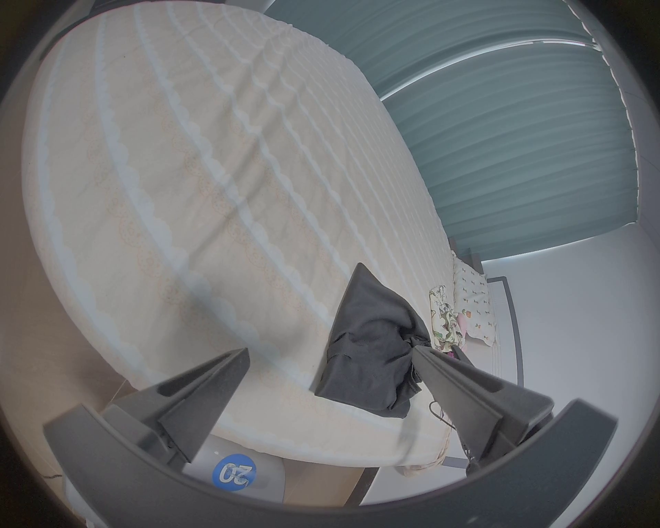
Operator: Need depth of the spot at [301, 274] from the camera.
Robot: about 20.4cm
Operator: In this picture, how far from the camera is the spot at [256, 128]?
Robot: about 18.6cm
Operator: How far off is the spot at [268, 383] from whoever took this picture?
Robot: about 14.4cm
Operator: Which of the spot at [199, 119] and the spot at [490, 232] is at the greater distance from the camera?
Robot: the spot at [490, 232]
